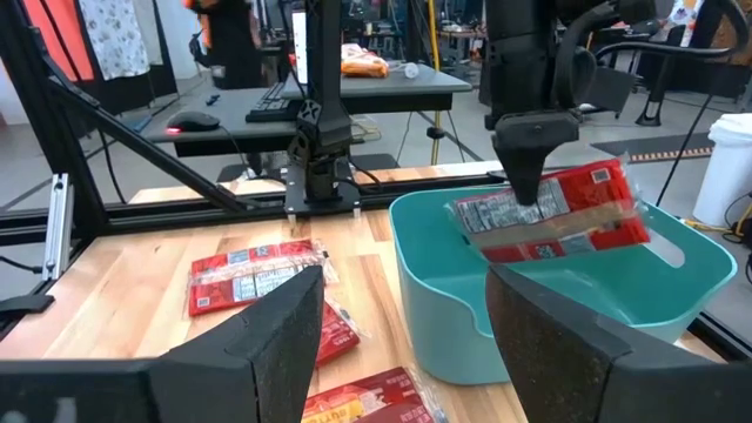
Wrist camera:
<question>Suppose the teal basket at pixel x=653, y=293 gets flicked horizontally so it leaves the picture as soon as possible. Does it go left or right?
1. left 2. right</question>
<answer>2</answer>
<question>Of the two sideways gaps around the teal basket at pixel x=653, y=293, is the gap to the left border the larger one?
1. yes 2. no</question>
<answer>1</answer>
